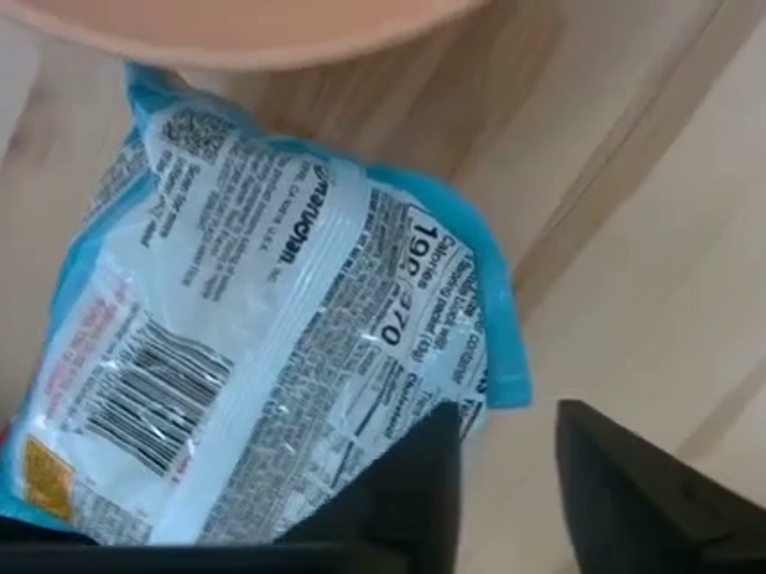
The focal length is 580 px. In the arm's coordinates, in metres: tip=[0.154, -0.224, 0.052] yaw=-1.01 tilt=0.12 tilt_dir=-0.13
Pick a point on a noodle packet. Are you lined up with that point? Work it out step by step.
Noodle packet: pixel (244, 341)
Going straight down, the gripper lands at: (508, 407)
Error right in the image ≈ -0.055 m
Error up in the image ≈ 0.012 m
Image right, in the arm's axes = (cos(yaw), sin(yaw)) = (cos(-1.01), sin(-1.01)) = (0.532, -0.847)
Image up, in the arm's axes = (-sin(yaw), cos(yaw)) = (0.847, 0.532)
Move = error right · image right + error up · image up = -0.055 · (0.532, -0.847) + 0.012 · (0.847, 0.532) = (-0.019, 0.053) m
Goal = tip + move = (0.154, -0.224) + (-0.019, 0.053) = (0.135, -0.171) m
Length of the move = √((-0.019)² + 0.053²) = 0.056 m
Lined up (within 0.02 m)? 0.056 ≥ 0.02, so no
